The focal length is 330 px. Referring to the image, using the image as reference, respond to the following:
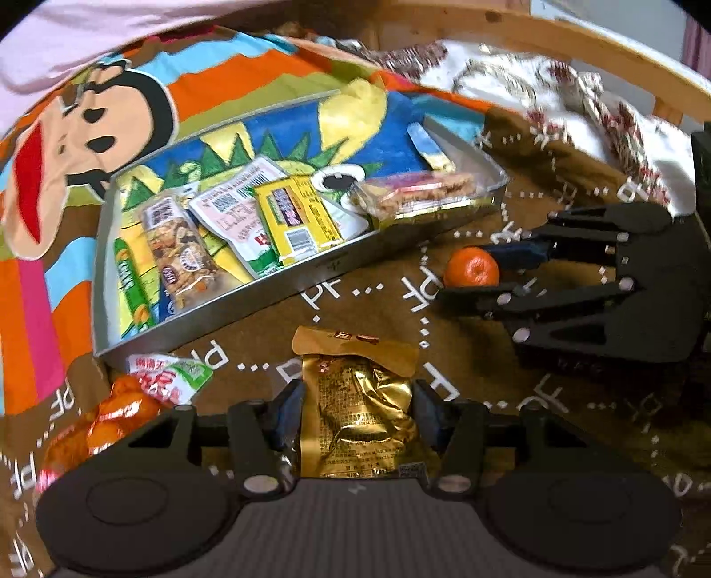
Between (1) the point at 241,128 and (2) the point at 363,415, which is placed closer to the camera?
(2) the point at 363,415

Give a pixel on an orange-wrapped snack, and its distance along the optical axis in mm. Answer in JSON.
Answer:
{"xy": [111, 418], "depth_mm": 144}

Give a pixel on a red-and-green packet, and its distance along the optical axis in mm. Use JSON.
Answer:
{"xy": [171, 378], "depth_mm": 181}

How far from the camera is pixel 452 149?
29.4 centimetres

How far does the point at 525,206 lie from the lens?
26.8cm

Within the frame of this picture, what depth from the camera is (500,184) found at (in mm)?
239

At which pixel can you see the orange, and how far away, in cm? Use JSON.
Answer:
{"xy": [470, 266], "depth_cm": 18.1}

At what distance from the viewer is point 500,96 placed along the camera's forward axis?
1.077ft

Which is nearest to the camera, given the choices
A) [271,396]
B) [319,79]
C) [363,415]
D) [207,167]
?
[363,415]

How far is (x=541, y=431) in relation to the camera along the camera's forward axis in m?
0.075

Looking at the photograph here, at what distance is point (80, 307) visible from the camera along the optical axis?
20.0 centimetres

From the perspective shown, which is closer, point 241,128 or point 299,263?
point 299,263

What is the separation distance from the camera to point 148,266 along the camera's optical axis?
0.255 meters

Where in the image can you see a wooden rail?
(577,40)

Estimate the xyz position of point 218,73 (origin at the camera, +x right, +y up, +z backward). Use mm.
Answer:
(-211, 355, -369)

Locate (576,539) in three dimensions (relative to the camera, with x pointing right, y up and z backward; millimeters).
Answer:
(37, -39, -36)

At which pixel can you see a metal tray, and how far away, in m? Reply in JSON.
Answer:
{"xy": [310, 276], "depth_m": 0.221}

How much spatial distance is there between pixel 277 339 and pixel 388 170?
7.96 inches

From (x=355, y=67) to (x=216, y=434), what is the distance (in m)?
0.491

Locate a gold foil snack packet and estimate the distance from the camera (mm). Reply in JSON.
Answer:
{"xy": [355, 413], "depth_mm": 135}

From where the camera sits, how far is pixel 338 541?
0.045 meters

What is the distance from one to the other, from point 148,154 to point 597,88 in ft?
1.940

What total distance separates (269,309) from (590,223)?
218 mm
